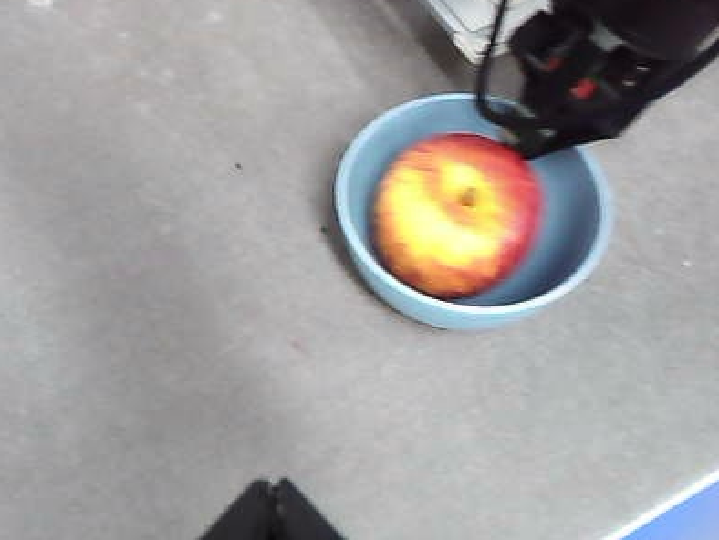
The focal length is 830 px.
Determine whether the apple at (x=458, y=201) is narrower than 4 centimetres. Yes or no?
No.

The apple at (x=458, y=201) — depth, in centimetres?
Approximately 36.6 centimetres.

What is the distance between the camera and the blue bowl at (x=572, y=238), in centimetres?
Approximately 38.3 centimetres.

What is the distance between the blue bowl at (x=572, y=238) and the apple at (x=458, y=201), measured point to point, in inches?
Approximately 2.4 inches.

